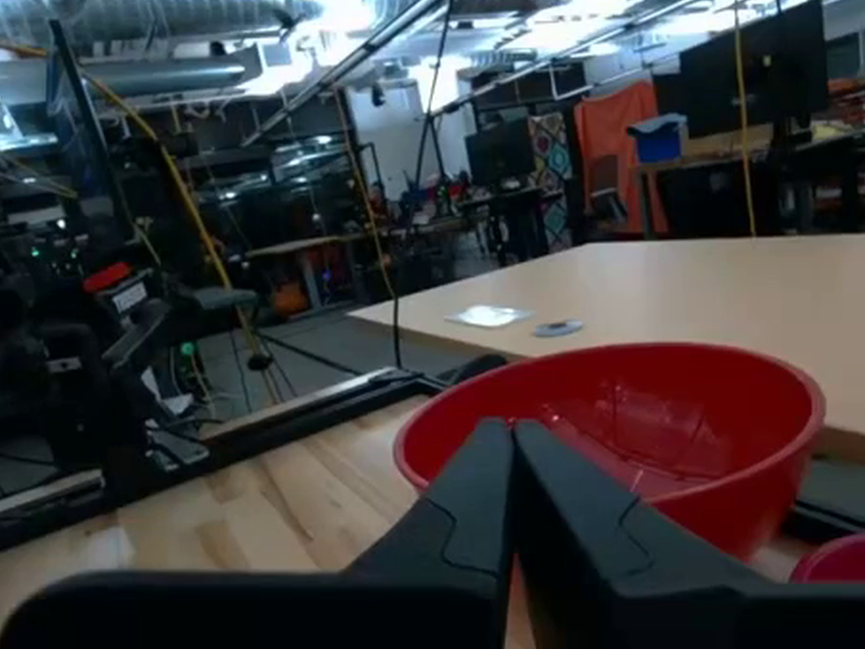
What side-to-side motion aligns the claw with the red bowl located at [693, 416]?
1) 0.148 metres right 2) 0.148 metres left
1) 0.148 metres right
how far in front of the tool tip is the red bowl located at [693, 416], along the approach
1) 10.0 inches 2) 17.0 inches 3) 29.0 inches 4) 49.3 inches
1) 10.0 inches
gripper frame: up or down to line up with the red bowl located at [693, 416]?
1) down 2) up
1) down
